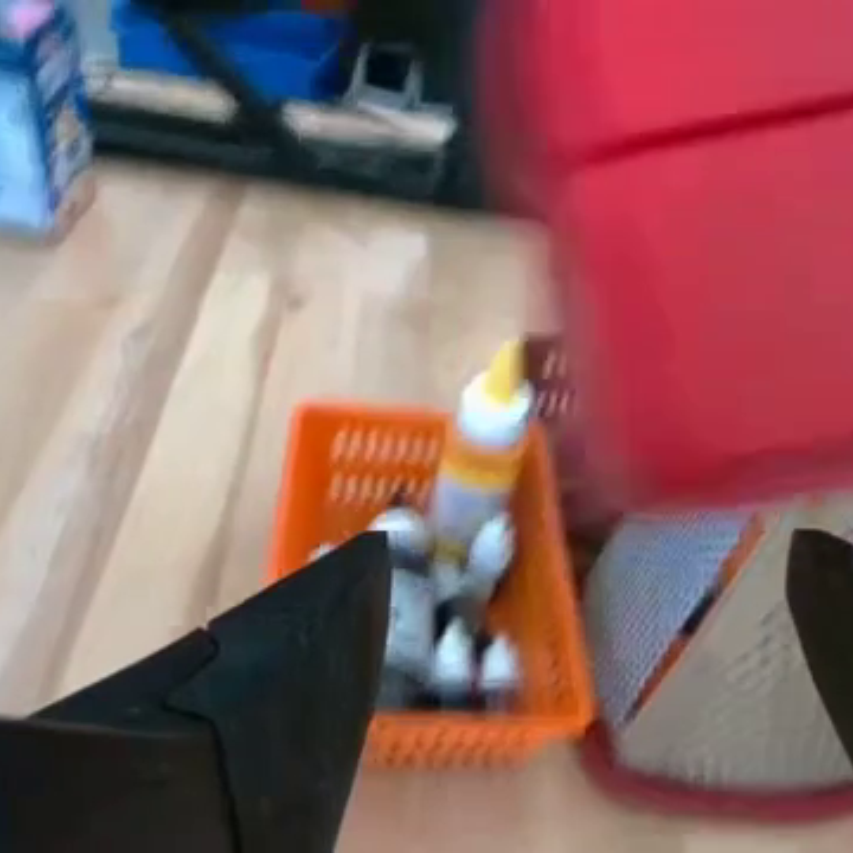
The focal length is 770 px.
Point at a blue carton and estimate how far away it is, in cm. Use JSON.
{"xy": [17, 55], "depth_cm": 40.4}
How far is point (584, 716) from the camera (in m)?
0.259
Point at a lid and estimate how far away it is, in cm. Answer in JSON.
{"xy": [818, 223], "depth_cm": 8.4}
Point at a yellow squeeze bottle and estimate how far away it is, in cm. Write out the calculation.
Position in the image: (475, 475)
Opposite edges: (446, 439), (519, 460)
Span in pixels = sqrt((519 - 446)^2 + (460 - 439)^2) = 76 px
Physical span ≈ 3.1 cm
Distance = focal length * physical span / span in pixels = 770 * 3.1 / 76 = 31.4 cm
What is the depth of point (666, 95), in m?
0.088
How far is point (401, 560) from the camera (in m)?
0.317
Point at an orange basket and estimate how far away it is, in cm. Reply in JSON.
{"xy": [363, 449], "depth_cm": 35.4}
